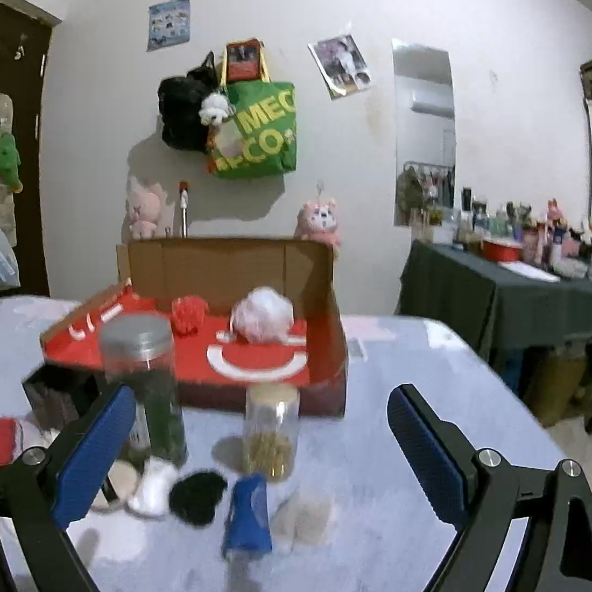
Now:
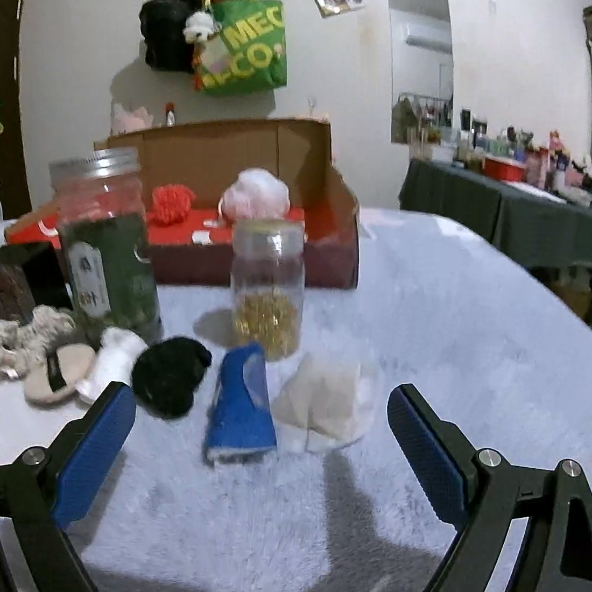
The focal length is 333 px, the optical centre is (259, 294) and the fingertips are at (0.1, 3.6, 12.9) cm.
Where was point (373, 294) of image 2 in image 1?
[357, 423]
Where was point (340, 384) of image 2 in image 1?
[318, 510]
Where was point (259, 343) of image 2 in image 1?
[262, 474]
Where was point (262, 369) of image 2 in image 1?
[264, 498]
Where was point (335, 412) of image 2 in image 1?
[313, 529]
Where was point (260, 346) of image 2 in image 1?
[263, 477]
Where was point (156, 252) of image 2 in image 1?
[182, 387]
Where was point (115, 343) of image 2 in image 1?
[155, 471]
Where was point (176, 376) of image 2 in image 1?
[203, 500]
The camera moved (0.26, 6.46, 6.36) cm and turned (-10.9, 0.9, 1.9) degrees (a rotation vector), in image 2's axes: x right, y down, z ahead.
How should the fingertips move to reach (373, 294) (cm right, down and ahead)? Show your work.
Same point in image 1: (357, 423)
Lens distortion: too large to triangulate
Estimated depth ~ 26.2 cm
Right of the camera ~ 9.4 cm
Down from the camera ~ 0.0 cm
Offset = (right, down, depth) - fingertips = (9.4, 0.0, 26.2) - (0.1, 3.6, 12.9) = (9.3, -3.6, 13.3) cm
Between the fingers? no
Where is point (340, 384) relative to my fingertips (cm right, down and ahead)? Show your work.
Same point in image 1: (318, 510)
Lens distortion: too large to triangulate
Estimated depth ~ 15.4 cm
Right of the camera ~ 3.9 cm
Down from the camera ~ 4.4 cm
Offset = (right, down, depth) - fingertips = (3.9, 4.4, 15.4) - (0.1, 3.6, 12.9) = (3.8, 0.8, 2.5) cm
Between the fingers? no
